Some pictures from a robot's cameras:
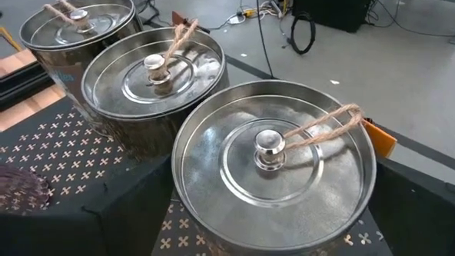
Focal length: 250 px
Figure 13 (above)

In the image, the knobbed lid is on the left.
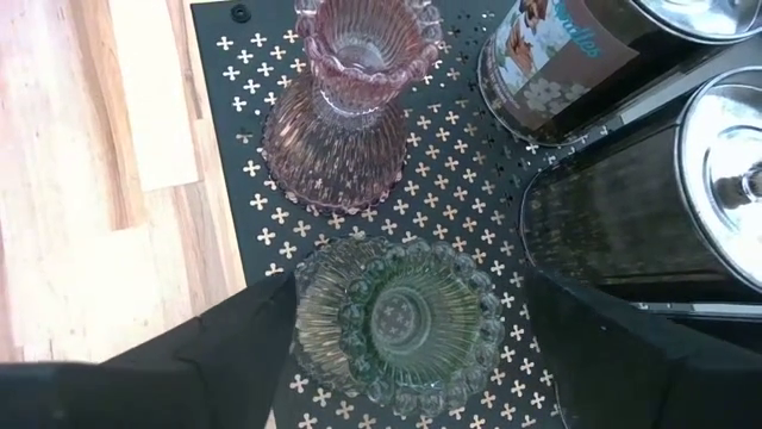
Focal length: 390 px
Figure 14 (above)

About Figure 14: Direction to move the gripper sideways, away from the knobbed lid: left.
